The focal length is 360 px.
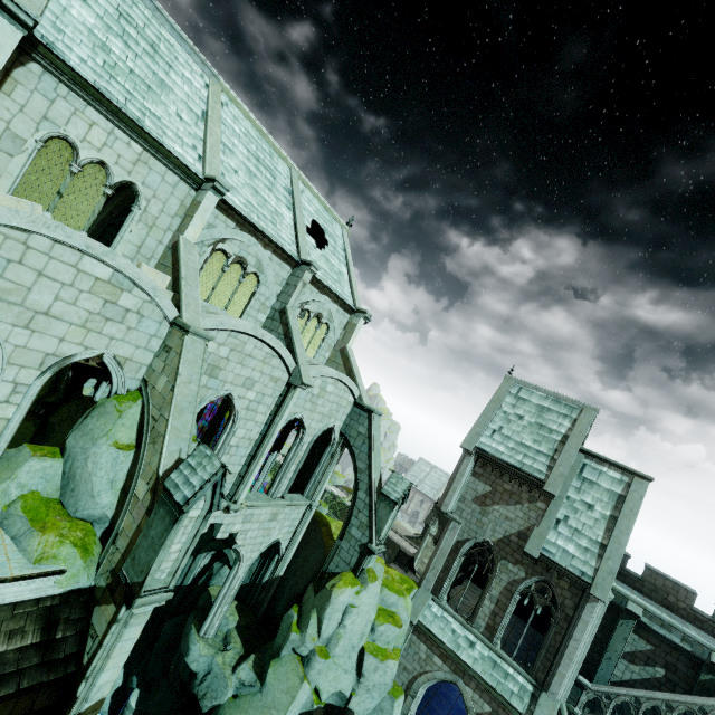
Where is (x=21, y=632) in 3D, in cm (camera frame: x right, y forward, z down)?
(-740, 788, 607)

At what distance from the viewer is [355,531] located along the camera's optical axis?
18.3 metres

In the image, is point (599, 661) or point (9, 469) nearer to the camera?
point (9, 469)

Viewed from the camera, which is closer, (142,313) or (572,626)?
(142,313)

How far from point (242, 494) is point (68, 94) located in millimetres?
14946

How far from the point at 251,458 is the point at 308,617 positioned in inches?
311

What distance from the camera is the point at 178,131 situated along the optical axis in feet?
44.4

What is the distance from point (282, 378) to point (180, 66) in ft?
45.3

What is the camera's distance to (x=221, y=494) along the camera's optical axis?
8820 millimetres

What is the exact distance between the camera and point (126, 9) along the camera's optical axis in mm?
13211

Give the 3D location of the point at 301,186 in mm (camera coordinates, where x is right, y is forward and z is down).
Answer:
(-3504, 22203, -10651)

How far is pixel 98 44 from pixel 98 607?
16614 millimetres

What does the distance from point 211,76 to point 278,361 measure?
13.8 metres

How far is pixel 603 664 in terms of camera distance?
18312 mm

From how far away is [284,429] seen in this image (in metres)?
23.1

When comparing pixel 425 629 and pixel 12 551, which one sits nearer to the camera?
pixel 12 551

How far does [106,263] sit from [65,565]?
7.69 meters

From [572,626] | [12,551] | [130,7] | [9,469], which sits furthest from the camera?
[572,626]

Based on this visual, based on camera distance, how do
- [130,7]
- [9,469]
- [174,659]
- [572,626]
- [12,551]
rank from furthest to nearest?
[174,659] → [572,626] → [130,7] → [9,469] → [12,551]

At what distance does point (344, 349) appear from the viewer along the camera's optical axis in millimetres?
22594

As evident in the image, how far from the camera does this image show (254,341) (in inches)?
555

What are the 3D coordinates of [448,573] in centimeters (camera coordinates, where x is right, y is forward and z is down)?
(520, 2041, 1234)

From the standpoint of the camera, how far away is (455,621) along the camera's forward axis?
19.4 metres
